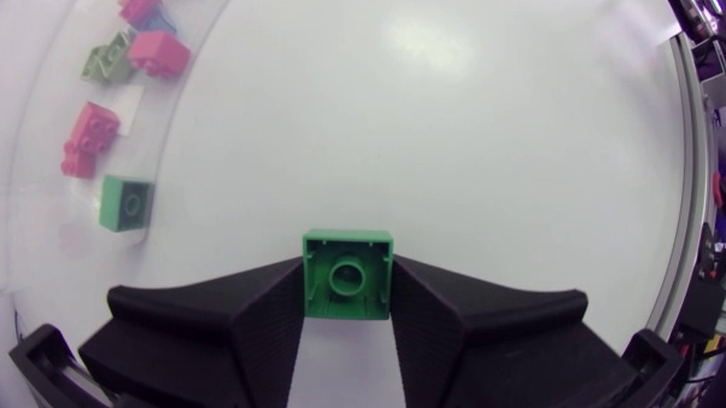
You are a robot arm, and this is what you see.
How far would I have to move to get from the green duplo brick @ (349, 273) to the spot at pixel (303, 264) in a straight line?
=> Estimated: 20 millimeters.
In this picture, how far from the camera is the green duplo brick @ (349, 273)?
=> Estimated at 107 millimeters.
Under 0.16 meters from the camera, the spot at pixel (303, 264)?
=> yes
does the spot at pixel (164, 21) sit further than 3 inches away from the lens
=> yes
